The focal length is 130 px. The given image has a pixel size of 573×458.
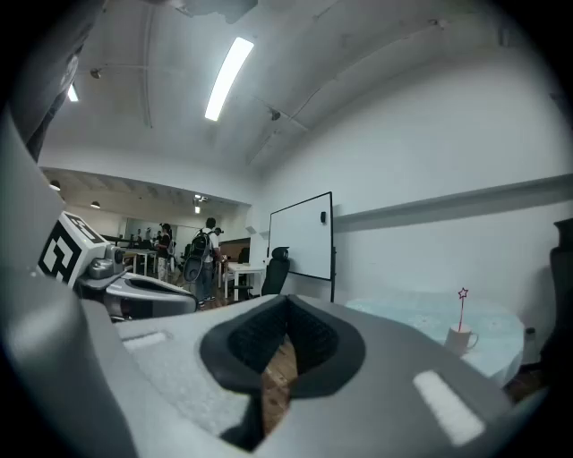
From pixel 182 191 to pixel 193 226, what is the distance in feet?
10.678

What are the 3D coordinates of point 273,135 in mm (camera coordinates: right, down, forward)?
(-249, -1653, 2122)

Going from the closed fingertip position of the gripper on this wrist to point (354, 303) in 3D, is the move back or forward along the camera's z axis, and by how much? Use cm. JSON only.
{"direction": "forward", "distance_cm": 69.2}

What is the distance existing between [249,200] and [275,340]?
3.164 m

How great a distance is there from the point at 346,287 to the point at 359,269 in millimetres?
263

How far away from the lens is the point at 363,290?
1204 millimetres

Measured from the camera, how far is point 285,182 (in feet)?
7.934

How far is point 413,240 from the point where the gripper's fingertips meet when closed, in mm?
1368

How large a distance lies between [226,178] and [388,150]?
2.929 metres

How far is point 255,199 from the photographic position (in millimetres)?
3133

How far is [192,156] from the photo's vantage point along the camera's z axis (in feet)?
7.604

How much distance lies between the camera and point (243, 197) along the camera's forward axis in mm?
2972

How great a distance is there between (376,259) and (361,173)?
0.885 meters

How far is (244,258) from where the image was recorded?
3348 millimetres

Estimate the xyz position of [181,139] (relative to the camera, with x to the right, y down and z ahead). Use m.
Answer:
(-2.316, -1.951, 2.173)

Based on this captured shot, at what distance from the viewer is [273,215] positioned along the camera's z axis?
2225 mm

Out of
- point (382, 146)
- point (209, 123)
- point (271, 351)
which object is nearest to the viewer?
point (271, 351)

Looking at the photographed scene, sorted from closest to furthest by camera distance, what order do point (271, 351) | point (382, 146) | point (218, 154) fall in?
1. point (271, 351)
2. point (382, 146)
3. point (218, 154)

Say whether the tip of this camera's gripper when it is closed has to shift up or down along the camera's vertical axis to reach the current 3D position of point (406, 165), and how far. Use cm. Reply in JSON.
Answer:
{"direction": "up", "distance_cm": 60.6}

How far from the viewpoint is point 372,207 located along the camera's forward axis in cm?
112.4

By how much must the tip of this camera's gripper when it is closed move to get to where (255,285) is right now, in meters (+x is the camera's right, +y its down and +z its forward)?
(-0.696, 1.216, 2.702)

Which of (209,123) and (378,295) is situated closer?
(378,295)

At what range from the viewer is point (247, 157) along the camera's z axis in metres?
3.064

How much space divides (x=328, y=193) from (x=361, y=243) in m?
0.641

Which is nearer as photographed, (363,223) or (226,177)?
(363,223)

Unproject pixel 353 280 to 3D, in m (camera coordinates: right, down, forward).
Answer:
(0.708, 0.563, 1.323)

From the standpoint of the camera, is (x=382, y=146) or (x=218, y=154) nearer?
(x=382, y=146)
